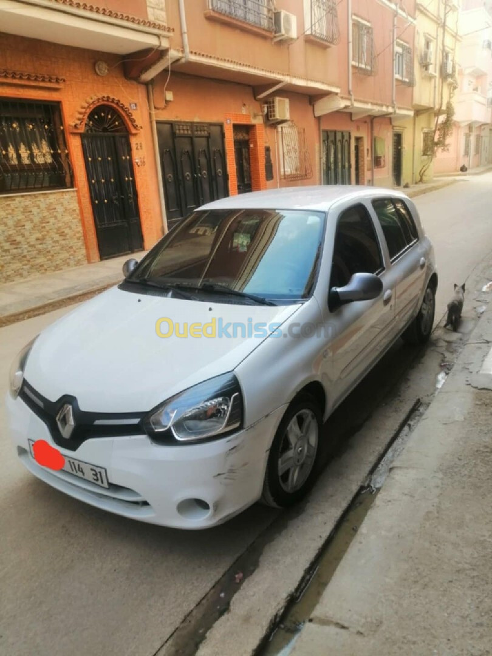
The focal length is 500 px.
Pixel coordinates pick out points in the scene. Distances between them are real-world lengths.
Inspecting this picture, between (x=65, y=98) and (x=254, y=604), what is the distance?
29.4ft

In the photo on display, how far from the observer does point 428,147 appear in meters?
27.7

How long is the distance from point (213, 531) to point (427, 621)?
1071mm

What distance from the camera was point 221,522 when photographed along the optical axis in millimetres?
2211

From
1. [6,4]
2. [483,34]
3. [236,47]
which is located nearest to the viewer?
[6,4]

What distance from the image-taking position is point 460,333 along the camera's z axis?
17.1 feet

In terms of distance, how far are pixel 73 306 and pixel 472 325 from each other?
534 centimetres

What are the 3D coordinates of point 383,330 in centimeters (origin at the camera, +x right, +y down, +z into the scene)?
(99, 2, 363)

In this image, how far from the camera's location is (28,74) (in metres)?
8.03

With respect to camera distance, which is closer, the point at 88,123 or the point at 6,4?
the point at 6,4

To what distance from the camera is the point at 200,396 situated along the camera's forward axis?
2.14 metres

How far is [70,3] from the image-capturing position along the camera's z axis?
7461mm

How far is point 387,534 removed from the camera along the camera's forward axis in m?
2.32

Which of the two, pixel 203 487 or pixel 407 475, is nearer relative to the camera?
pixel 203 487

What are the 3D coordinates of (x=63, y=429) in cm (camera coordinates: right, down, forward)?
(-82, 46, 227)

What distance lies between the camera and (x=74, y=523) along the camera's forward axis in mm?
2588

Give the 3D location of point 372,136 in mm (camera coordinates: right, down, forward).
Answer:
(5570, -8468, 22172)

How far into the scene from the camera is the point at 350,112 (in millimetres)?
19391

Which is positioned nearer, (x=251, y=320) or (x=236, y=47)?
(x=251, y=320)

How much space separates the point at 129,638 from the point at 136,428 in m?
0.81

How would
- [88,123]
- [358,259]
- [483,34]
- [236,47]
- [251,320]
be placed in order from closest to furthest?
[251,320]
[358,259]
[88,123]
[236,47]
[483,34]

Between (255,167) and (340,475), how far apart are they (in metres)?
12.5

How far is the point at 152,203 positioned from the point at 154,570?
31.1ft
